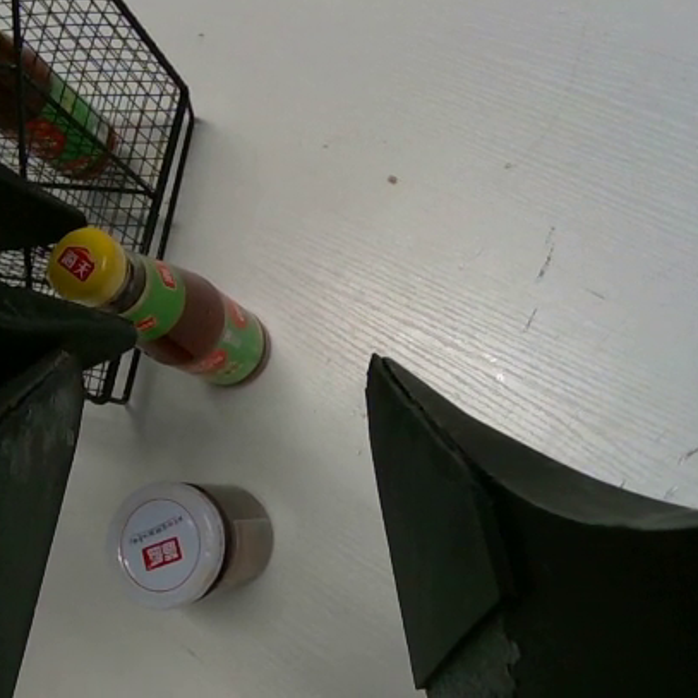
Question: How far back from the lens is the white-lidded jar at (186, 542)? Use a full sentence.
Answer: The camera sees the white-lidded jar at (186, 542) at a depth of 0.331 m.

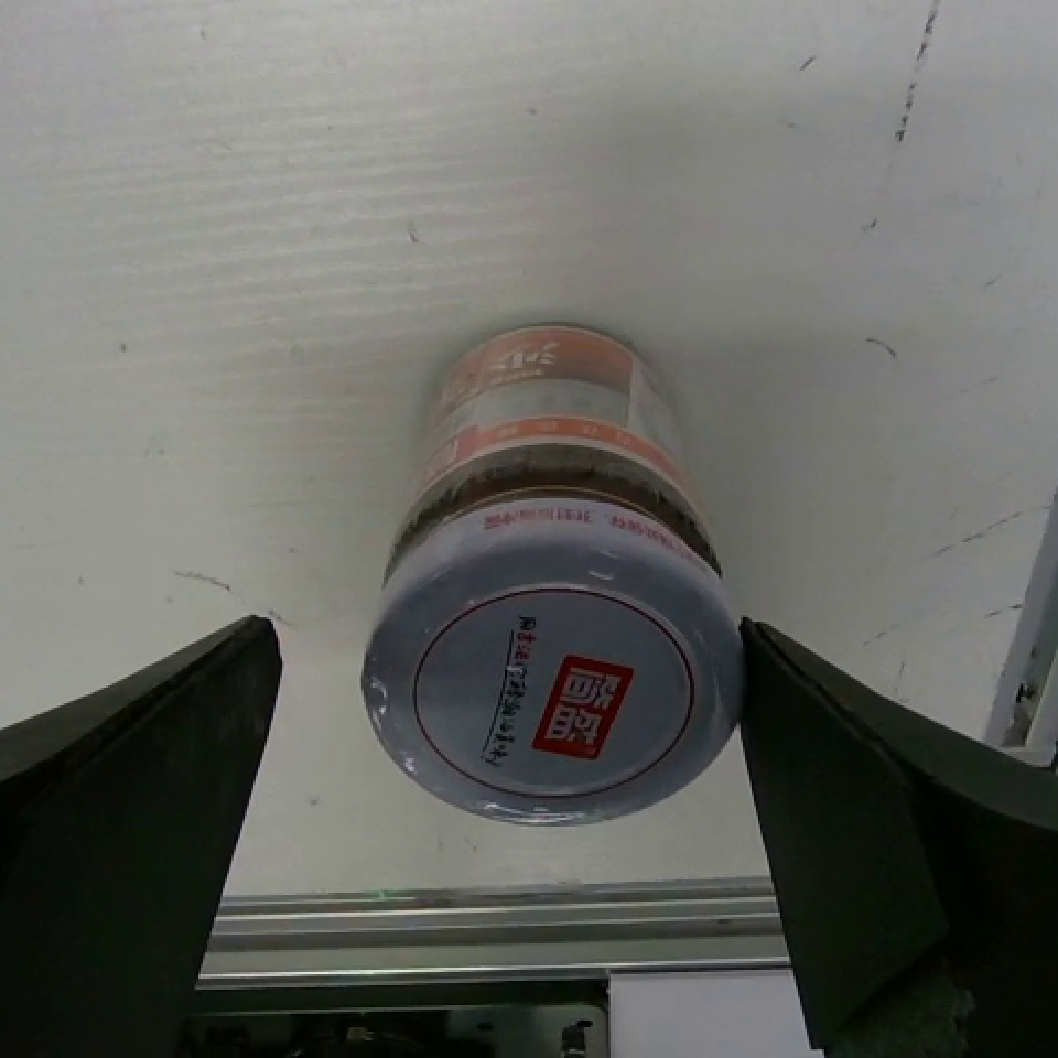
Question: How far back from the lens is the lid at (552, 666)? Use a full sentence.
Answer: The camera sees the lid at (552, 666) at a depth of 0.130 m.

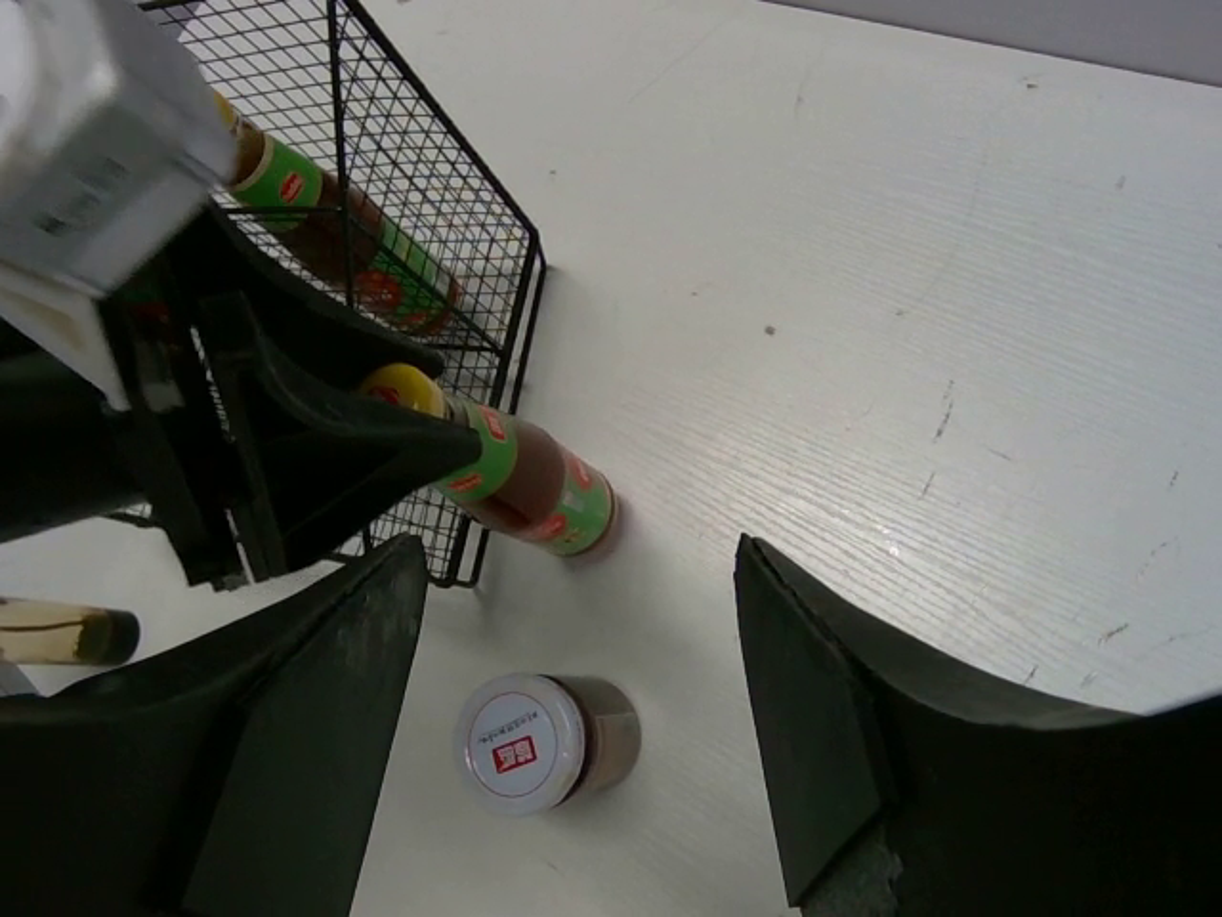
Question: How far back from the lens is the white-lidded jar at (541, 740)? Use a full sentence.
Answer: The camera sees the white-lidded jar at (541, 740) at a depth of 0.328 m.

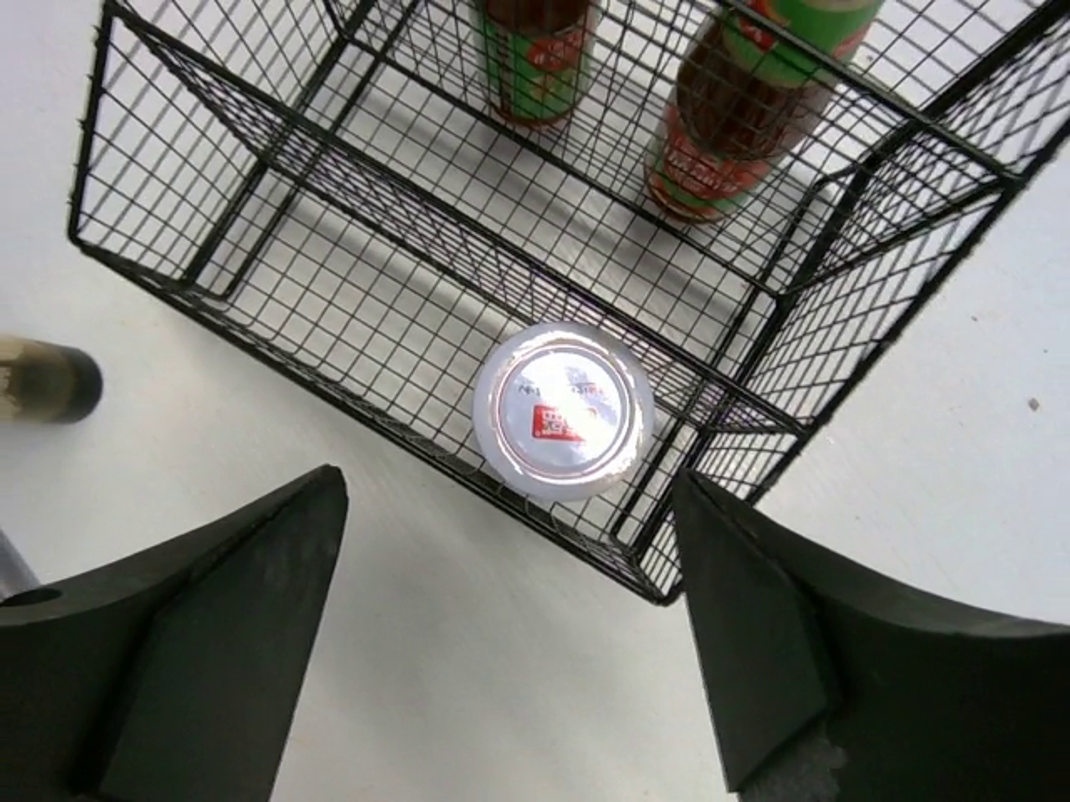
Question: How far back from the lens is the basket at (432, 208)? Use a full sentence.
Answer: The camera sees the basket at (432, 208) at a depth of 0.206 m.

